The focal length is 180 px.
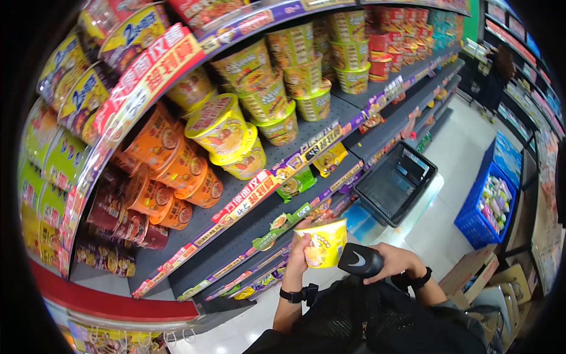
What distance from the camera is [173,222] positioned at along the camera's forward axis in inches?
17.23

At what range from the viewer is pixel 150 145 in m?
0.276

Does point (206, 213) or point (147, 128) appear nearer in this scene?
point (147, 128)

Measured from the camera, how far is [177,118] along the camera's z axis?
1.425 feet

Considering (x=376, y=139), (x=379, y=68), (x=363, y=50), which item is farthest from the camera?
(x=376, y=139)

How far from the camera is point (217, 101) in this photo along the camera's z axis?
1.263 feet

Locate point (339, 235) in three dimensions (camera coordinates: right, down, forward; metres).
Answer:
(0.110, 0.129, 0.421)

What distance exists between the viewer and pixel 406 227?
0.981m

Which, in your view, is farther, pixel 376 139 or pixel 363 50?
pixel 376 139

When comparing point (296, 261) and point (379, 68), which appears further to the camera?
point (379, 68)

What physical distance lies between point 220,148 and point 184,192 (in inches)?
6.38

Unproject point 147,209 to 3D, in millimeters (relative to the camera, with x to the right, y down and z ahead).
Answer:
(-397, 73, 364)

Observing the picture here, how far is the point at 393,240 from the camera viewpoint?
92.3 cm

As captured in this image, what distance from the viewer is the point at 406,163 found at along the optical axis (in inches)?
39.92

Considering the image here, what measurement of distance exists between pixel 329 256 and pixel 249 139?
1.140ft

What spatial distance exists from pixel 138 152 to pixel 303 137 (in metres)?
0.446

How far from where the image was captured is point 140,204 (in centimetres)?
33.3

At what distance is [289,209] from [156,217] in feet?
1.706

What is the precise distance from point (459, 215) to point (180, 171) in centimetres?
199.3

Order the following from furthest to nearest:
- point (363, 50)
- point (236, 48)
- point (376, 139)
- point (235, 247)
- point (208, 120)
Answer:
point (376, 139) → point (235, 247) → point (363, 50) → point (208, 120) → point (236, 48)

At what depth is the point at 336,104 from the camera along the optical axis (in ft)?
1.872

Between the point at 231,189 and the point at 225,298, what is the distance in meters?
1.022

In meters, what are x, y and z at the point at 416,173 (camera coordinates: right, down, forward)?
(0.788, -0.059, 0.970)
